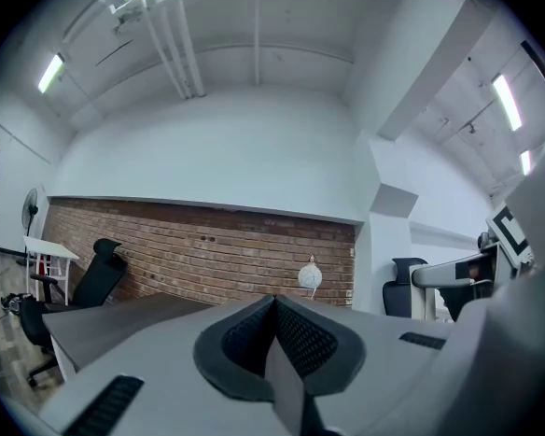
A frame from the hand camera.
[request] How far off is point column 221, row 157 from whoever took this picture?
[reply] 100.5 centimetres
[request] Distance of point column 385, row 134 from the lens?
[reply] 90.5 centimetres
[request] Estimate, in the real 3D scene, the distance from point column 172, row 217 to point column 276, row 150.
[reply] 97.1 centimetres
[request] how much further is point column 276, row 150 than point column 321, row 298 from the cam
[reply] 18.3 centimetres
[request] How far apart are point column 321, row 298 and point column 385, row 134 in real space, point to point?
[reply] 140.8 centimetres
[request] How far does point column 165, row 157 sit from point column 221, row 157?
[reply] 53.3 centimetres
